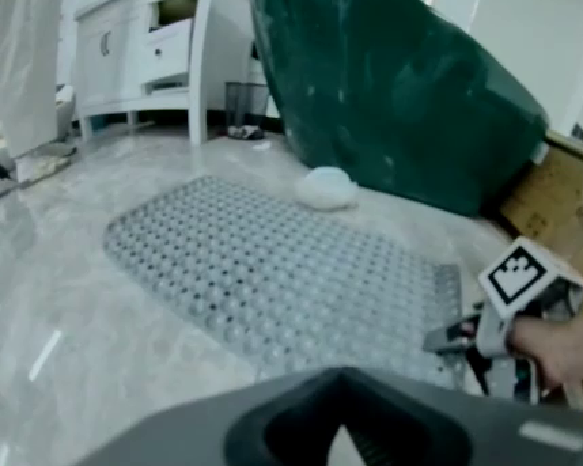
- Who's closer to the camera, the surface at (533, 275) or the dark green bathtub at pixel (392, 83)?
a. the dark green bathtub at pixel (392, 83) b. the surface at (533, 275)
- b.
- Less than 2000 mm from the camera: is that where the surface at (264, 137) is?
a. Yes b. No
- a.
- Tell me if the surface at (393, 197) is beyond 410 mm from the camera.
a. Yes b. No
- a.
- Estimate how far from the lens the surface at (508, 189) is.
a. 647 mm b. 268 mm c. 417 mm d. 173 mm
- a.
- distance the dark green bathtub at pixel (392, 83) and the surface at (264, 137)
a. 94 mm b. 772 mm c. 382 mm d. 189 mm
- b.
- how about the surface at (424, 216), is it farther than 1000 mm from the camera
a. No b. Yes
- a.
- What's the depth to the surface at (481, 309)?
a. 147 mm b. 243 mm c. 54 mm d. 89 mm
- a.
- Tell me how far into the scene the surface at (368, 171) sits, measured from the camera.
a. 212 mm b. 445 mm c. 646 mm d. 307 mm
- c.
